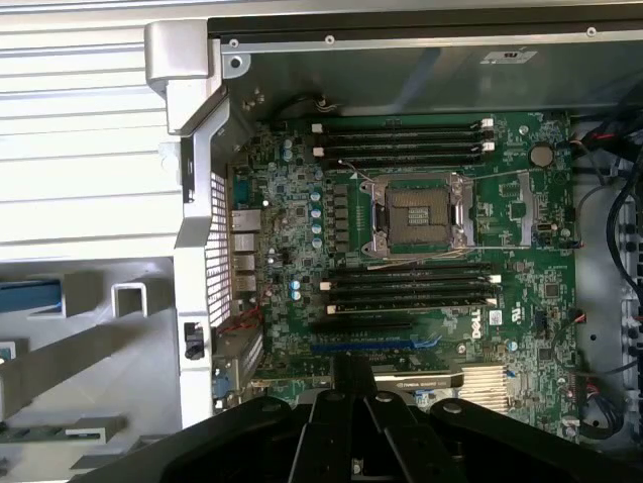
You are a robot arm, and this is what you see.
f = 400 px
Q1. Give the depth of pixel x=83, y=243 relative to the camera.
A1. around 37.3 cm

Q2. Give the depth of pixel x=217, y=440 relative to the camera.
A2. around 8.5 cm

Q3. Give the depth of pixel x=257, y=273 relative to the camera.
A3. around 35.3 cm

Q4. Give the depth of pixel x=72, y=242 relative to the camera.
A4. around 37.3 cm

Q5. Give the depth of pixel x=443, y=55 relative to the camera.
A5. around 23.0 cm

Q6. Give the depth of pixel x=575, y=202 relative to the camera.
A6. around 36.4 cm

